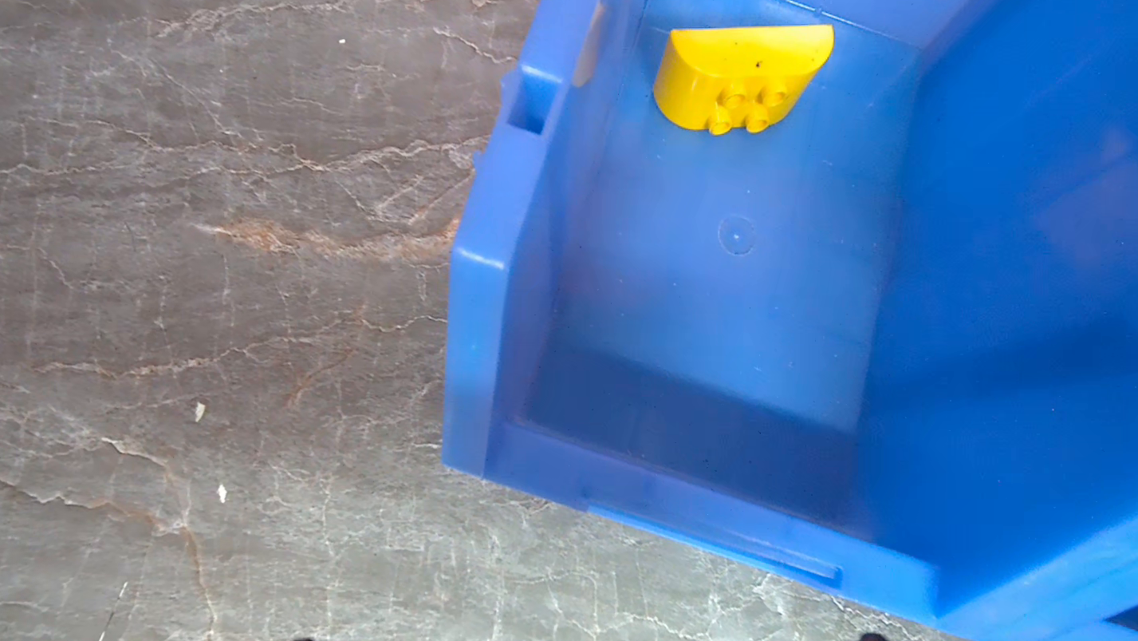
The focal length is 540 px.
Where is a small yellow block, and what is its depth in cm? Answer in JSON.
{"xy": [736, 77], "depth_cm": 20.0}
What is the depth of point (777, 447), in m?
0.206
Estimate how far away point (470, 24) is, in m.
0.233
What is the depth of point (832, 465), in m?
0.206
